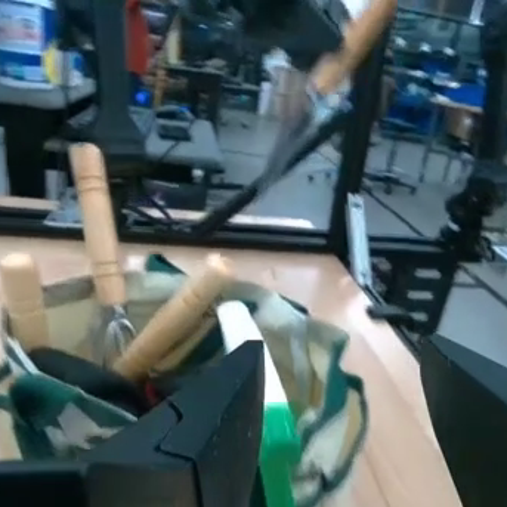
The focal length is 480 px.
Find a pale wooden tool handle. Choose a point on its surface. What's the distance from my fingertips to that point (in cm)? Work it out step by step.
Where the fingertips would meet: pixel (339, 353), depth ≈ 11.0 cm
Pale wooden tool handle: pixel (22, 300), depth ≈ 23.1 cm
Ahead = object depth - fingertip depth = 23.1 - 11.0 = 12.1 cm
Right of the fingertips ≈ -14.2 cm
Down from the fingertips ≈ -0.4 cm
Straight-line distance = sqrt(ahead^2 + right^2 + down^2) = sqrt(12.1^2 + (-14.2)^2 + (-0.4)^2) = 18.7 cm
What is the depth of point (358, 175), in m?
0.759
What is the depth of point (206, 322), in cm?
25.5
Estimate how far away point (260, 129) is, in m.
5.702
